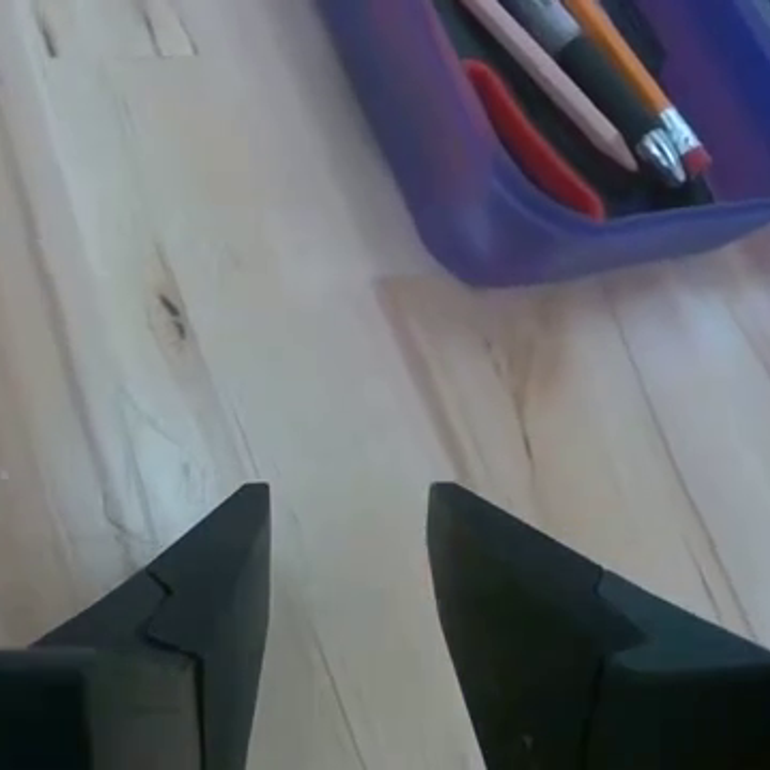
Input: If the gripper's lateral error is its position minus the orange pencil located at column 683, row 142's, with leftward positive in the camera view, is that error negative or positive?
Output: positive
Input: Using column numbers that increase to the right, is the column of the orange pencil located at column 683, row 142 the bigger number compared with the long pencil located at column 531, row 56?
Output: yes
